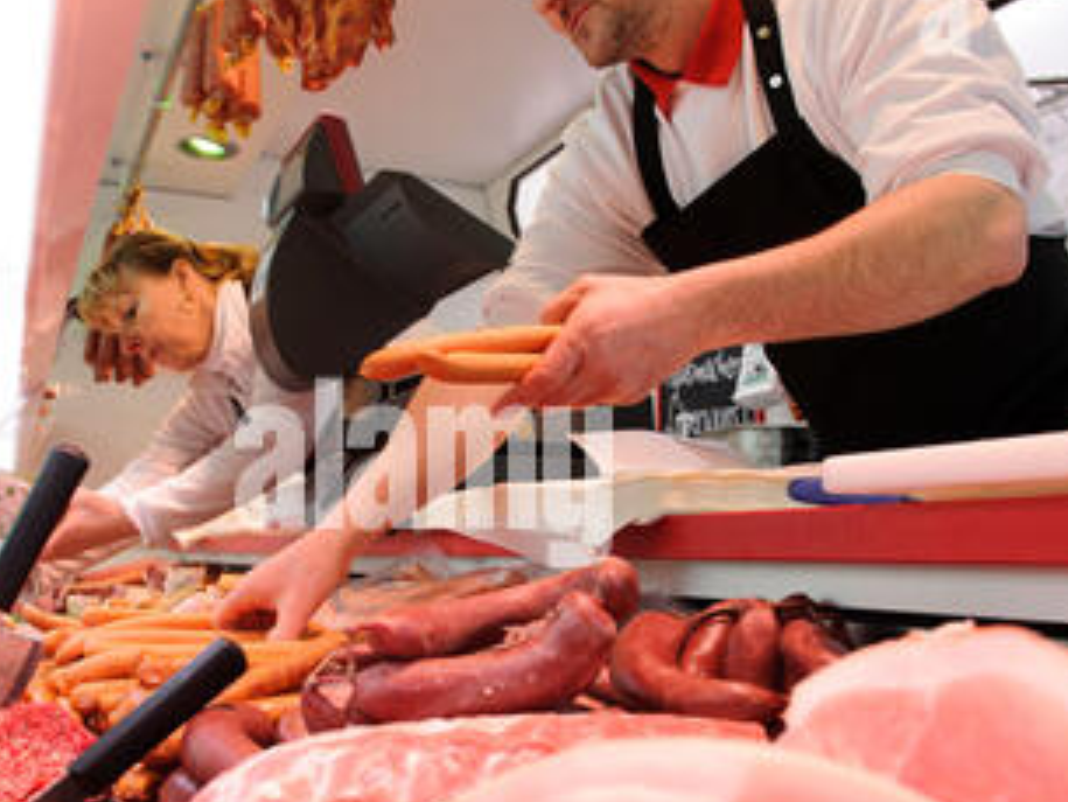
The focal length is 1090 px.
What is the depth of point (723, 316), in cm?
88.5
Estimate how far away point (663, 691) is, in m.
0.62
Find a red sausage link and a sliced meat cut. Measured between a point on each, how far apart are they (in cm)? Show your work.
Red sausage link: pixel (495, 611), depth ≈ 67.5 cm
Sliced meat cut: pixel (358, 789), depth ≈ 52.0 cm
Difference in the image plane ≈ 10.4 cm
Depth difference = 67.5 − 52.0 = 15.5 cm
Straight-line distance = √(difference in the image plane² + depth difference²) = √(10.4² + 15.5²) = 18.7 cm
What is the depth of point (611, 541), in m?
0.93
